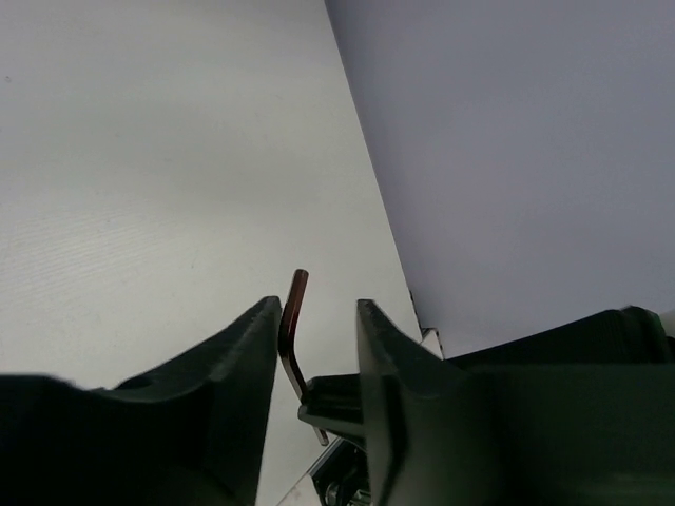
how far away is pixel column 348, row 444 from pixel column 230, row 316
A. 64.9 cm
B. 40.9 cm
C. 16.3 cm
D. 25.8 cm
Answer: D.
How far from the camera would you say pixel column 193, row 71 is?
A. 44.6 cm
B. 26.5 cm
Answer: A.
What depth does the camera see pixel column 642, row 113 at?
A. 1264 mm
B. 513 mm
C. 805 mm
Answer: B.
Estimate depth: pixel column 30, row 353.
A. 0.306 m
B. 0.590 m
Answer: A.
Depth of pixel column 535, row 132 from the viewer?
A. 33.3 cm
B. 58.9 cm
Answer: B.
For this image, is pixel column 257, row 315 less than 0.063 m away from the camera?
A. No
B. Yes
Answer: A.
